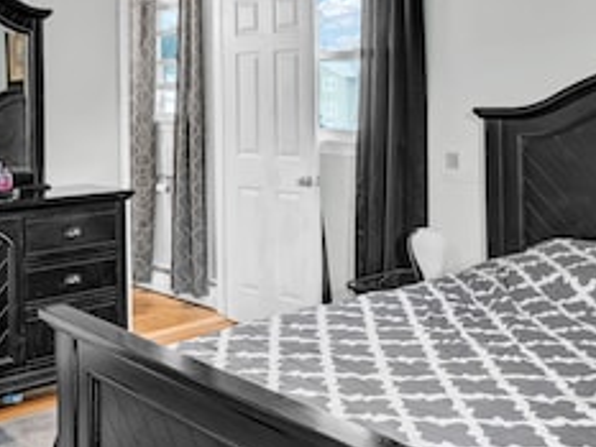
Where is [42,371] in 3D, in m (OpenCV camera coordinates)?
(-1.16, 0.66, 3.81)

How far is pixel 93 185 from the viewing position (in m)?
4.45

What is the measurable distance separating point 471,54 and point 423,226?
0.84 metres

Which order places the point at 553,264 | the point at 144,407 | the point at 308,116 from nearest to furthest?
the point at 144,407
the point at 553,264
the point at 308,116

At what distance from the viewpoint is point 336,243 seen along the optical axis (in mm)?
4697

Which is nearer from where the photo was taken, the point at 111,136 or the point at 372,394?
the point at 372,394

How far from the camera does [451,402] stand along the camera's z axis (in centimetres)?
220

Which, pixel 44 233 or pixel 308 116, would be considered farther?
pixel 308 116

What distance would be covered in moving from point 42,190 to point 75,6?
100cm

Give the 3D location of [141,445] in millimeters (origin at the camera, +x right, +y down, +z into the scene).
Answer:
(-383, 528, 2089)

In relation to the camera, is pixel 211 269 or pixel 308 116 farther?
pixel 211 269

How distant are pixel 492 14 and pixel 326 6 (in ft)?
3.78

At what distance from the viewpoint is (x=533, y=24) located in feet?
12.1

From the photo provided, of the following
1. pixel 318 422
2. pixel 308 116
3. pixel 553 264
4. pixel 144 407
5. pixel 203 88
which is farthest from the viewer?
pixel 203 88

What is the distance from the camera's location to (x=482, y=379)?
2376mm

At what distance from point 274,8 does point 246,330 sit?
7.65 feet

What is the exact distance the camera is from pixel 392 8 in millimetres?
4096

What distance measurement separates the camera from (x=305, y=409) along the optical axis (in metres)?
1.65

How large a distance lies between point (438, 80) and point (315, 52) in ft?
2.49

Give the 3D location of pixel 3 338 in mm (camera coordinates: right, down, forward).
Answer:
(-1303, 504, 3693)

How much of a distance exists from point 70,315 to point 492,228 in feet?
7.00

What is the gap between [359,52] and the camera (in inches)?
174

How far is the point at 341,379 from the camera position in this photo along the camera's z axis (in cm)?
233
